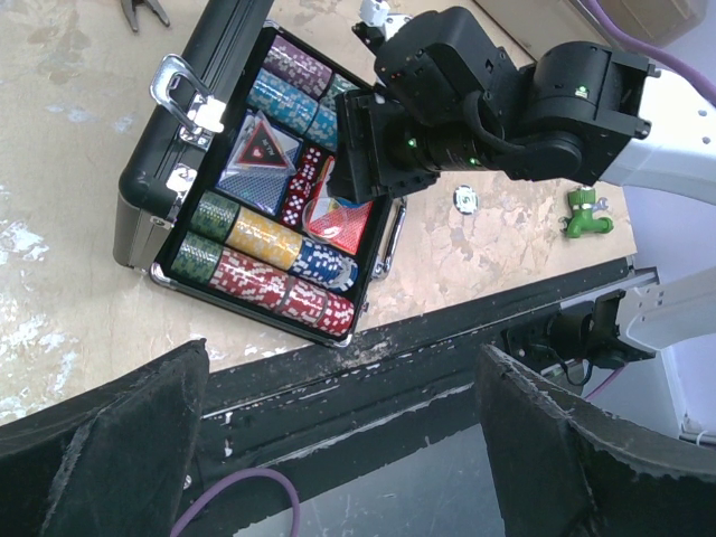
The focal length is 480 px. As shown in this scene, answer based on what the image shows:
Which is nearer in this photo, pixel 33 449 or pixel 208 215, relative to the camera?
pixel 33 449

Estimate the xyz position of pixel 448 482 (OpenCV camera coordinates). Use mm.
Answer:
(108, 256, 567)

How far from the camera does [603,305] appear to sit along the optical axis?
0.590 metres

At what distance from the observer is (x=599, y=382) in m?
0.727

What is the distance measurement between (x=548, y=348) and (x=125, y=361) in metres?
0.529

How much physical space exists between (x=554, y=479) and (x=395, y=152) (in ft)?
1.188

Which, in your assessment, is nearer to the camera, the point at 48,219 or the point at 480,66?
the point at 480,66

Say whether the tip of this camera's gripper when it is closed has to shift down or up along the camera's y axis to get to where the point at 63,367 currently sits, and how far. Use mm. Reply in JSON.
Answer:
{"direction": "down", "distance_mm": 58}

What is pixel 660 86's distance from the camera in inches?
11.76

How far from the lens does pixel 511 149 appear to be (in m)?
0.318

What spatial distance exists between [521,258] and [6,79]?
622 mm

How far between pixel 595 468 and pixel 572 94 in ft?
0.932

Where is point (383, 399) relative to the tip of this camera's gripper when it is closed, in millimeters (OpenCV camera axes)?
(34, 124, 398)

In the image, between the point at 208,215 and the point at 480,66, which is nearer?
the point at 480,66

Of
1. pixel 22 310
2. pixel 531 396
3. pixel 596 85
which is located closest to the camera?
pixel 531 396

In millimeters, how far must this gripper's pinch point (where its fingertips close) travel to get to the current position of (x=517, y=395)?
58

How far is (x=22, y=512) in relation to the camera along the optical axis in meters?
0.067

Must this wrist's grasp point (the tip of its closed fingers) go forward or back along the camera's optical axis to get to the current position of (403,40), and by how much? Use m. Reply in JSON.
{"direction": "forward", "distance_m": 0.170}

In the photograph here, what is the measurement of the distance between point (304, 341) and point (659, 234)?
0.673m

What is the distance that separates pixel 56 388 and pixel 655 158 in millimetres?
485

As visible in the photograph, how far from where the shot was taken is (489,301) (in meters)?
0.651

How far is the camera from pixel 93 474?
8.4 centimetres

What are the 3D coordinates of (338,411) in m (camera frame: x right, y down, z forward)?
(-0.021, 0.154, 0.519)

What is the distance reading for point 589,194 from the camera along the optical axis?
28.99 inches

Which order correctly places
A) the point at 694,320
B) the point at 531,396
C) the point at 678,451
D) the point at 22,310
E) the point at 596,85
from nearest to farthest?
the point at 678,451
the point at 531,396
the point at 596,85
the point at 22,310
the point at 694,320

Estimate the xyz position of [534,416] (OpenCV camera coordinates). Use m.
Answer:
(0.036, 0.030, 0.096)

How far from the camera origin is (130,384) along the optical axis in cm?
10.5
